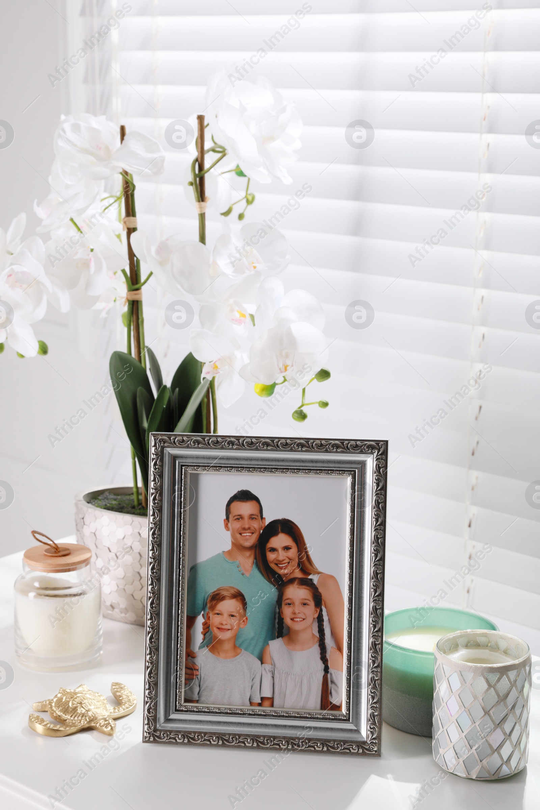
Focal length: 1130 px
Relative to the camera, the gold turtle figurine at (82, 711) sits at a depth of 86.8 centimeters.
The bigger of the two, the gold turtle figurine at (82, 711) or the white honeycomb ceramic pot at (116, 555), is the white honeycomb ceramic pot.
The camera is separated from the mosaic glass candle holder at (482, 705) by 79.7 centimeters.
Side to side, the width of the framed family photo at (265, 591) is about 17.4 centimeters.
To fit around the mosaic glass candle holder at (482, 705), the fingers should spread 6.8 centimeters.
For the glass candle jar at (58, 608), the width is 7.1 centimeters.
